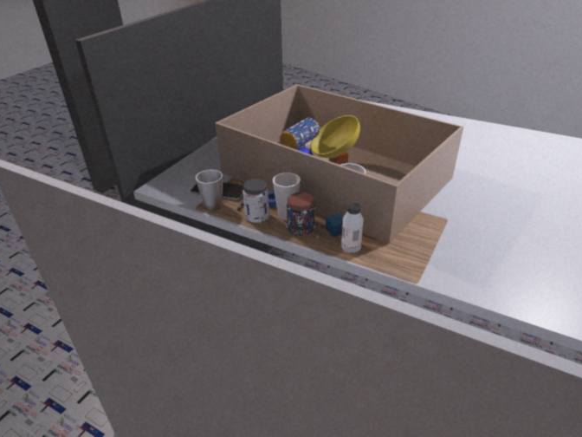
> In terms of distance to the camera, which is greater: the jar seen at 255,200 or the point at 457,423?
jar seen at 255,200
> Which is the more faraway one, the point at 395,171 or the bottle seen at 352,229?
point at 395,171
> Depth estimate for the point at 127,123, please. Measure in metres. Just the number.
1.33
